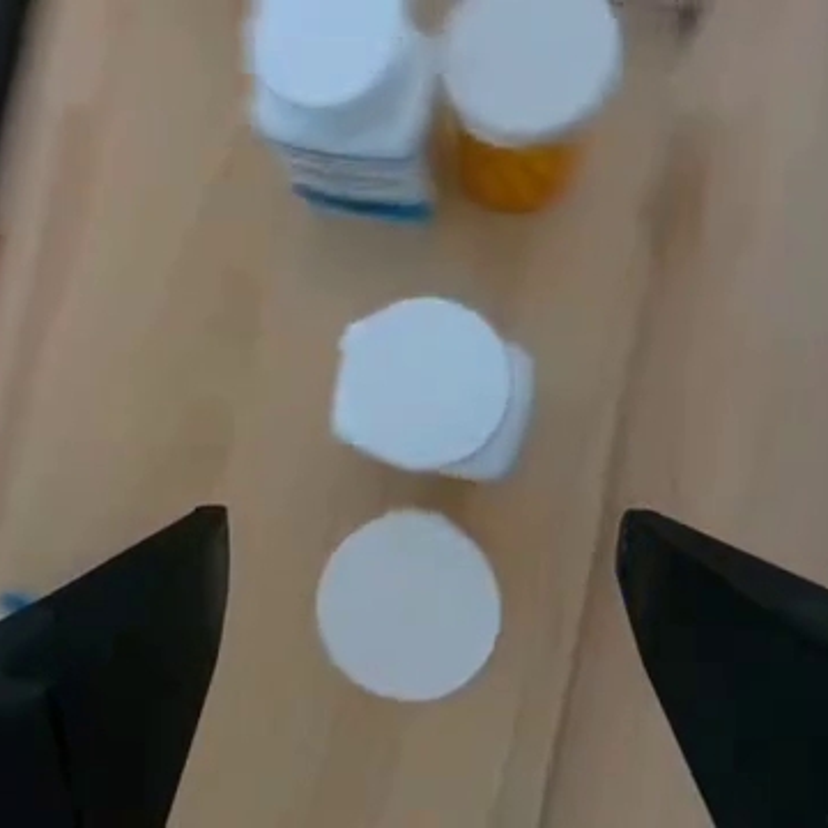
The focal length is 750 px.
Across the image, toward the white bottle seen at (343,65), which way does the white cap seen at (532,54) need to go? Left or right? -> Left
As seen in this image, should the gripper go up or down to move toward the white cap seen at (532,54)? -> Up
